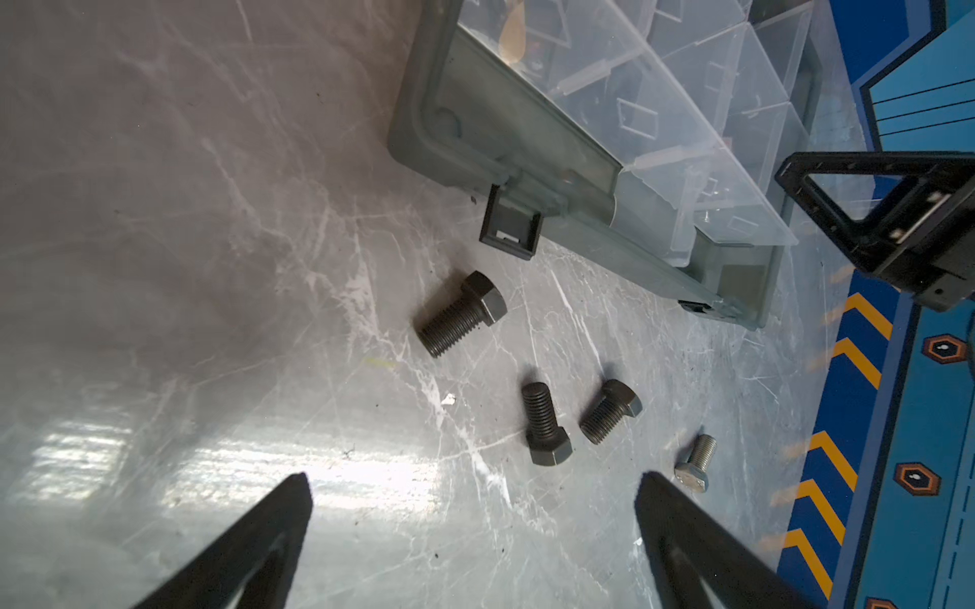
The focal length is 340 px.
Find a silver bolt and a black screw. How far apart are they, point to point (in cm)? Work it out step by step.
Silver bolt: pixel (692, 472), depth ≈ 30.4 cm
Black screw: pixel (482, 305), depth ≈ 15.3 cm
Offset in the image plane ≈ 23.7 cm
Depth offset = 30.4 − 15.3 = 15.1 cm
Total distance = √(offset in the image plane² + depth offset²) = √(23.7² + 15.1²) = 28.1 cm
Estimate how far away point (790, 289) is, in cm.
43.0
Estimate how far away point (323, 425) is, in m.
0.14
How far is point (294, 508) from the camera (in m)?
0.09
